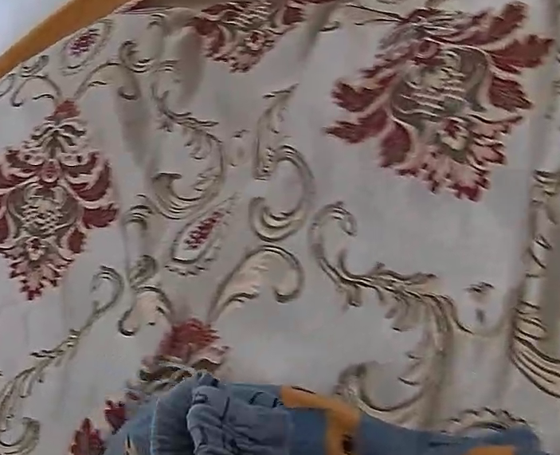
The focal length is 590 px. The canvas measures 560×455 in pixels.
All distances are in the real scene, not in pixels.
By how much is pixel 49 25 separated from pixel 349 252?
53.8 centimetres

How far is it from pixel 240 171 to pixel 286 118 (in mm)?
70

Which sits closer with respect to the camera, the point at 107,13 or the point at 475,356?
the point at 475,356

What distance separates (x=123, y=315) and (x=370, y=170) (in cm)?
21.1

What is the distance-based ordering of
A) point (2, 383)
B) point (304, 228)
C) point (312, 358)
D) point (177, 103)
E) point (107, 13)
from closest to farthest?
1. point (312, 358)
2. point (304, 228)
3. point (2, 383)
4. point (177, 103)
5. point (107, 13)

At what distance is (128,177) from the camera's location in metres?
0.497

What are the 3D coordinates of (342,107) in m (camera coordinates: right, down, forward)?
(0.045, -0.087, 0.422)

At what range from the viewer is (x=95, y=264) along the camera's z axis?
472mm

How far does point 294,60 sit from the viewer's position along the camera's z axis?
0.515m

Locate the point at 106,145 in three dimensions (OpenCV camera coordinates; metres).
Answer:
(-0.153, -0.078, 0.520)

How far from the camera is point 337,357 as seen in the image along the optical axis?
0.308m

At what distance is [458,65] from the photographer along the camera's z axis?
14.74 inches

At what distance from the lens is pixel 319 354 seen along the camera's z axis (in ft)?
1.047

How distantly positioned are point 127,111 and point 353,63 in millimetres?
215

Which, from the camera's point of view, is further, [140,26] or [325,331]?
[140,26]

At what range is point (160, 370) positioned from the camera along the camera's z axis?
378 millimetres

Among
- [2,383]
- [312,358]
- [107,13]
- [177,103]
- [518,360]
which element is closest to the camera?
[518,360]

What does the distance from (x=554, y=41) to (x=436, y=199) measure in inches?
5.24

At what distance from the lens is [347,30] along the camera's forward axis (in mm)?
484

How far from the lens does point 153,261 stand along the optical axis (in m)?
0.457

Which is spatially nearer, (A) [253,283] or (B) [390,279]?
(B) [390,279]

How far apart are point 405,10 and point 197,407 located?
42.7cm

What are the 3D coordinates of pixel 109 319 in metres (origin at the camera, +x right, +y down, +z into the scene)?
(-0.129, 0.068, 0.434)
